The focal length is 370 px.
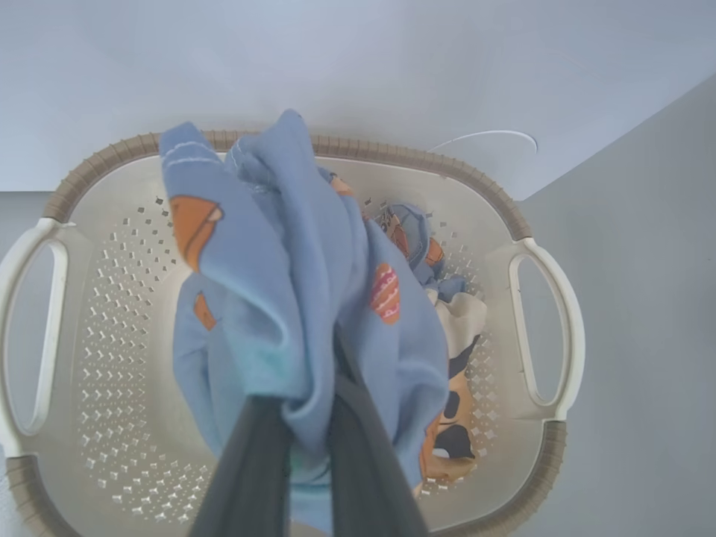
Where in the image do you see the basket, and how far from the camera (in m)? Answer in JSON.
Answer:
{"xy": [438, 161], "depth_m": 0.251}

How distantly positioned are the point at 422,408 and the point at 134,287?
248mm

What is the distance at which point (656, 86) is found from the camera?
0.260 meters

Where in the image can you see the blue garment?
[282, 284]

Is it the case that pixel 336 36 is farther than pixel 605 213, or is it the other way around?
pixel 605 213

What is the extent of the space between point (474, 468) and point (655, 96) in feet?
0.935

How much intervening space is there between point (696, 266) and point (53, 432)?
676 millimetres

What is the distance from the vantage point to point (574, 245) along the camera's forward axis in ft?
1.478

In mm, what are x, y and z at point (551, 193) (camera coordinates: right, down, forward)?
(230, -88, 463)

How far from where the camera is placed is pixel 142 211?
0.236 meters

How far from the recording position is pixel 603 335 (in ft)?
1.397

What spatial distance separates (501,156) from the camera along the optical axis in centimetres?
32.7

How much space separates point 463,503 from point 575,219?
37.1cm

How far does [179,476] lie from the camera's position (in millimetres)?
238

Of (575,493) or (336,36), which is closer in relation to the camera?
(336,36)

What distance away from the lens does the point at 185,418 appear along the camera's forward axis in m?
0.287

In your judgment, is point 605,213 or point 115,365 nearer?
point 115,365

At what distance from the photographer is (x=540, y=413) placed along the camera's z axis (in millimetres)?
226

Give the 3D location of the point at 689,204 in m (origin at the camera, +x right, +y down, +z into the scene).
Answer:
(0.443, -0.085, 0.522)
